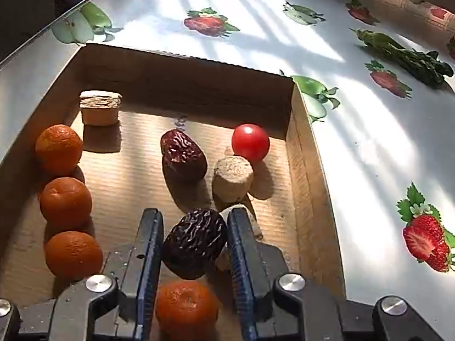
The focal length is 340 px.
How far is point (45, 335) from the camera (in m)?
0.063
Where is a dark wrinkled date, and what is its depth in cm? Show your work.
Location: (183, 158)
Edge pixels: (162, 134), (201, 179)
Span in the image = sqrt((201 - 162)**2 + (179 - 134)**2) = 60 px
Physical span ~ 4.3 cm
Depth = focal length * physical span / span in the image = 340 * 4.3 / 60 = 24.4 cm
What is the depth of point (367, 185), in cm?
27.1
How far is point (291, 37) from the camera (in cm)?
45.3
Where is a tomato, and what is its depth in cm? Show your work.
Location: (250, 143)
Edge pixels: (233, 133), (268, 150)
Span in the image = sqrt((268 - 233)**2 + (150 - 133)**2) = 39 px
Physical span ~ 3.0 cm
Depth = focal length * physical span / span in the image = 340 * 3.0 / 39 = 26.2 cm
